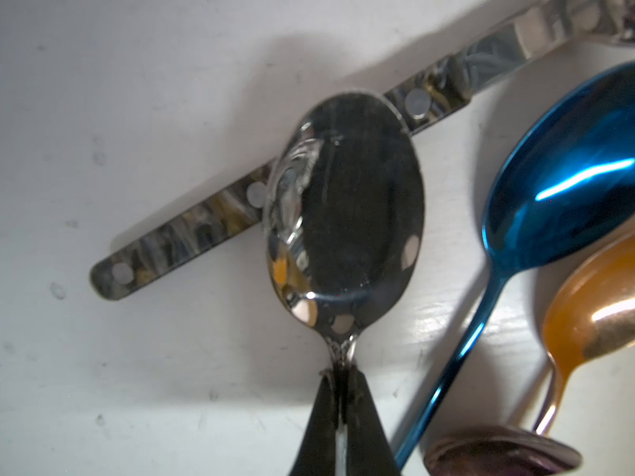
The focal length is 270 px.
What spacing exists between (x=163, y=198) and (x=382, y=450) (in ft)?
0.26

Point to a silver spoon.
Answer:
(344, 214)

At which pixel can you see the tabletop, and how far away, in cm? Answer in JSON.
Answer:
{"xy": [85, 123], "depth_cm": 7.2}

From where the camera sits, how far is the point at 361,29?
0.06m

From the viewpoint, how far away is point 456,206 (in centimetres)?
6.9

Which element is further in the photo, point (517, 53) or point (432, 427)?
point (432, 427)

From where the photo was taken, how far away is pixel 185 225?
0.248 ft

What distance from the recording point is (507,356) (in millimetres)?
79

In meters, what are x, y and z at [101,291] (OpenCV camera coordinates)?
(-0.061, 0.014, 0.082)

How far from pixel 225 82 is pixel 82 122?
0.123 feet

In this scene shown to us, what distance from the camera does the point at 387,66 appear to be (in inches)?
2.45

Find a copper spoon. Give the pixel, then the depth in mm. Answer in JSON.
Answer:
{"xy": [629, 296], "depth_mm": 69}

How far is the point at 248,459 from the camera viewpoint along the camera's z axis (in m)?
0.10

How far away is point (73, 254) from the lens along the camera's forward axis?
81mm

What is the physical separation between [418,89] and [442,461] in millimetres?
101

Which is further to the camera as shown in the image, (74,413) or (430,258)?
(74,413)

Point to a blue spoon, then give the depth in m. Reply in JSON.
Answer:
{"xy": [595, 164], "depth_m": 0.061}

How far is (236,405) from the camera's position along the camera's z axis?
0.09 metres

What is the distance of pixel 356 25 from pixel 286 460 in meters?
0.12

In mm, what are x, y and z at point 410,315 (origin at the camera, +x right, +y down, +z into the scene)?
(28, 22, 78)

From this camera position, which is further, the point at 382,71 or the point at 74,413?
the point at 74,413
